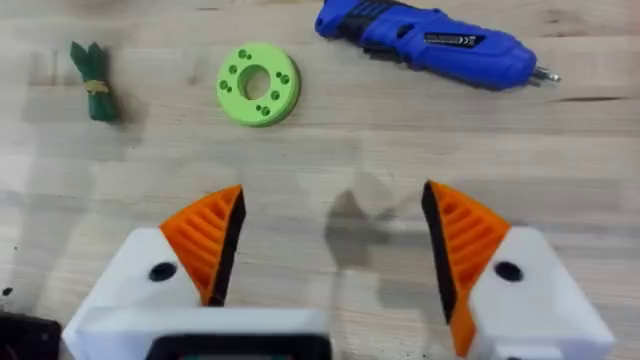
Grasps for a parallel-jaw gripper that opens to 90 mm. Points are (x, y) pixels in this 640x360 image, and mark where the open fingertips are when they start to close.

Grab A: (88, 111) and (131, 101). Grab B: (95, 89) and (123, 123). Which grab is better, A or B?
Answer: A

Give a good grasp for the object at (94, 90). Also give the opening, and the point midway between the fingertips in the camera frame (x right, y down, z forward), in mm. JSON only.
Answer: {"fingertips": [[84, 93], [120, 76]], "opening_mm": 54, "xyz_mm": [-271, -110, 445]}

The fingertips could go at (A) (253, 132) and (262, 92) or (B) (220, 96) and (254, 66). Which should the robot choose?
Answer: A

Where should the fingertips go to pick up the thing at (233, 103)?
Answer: [[262, 85], [290, 46]]

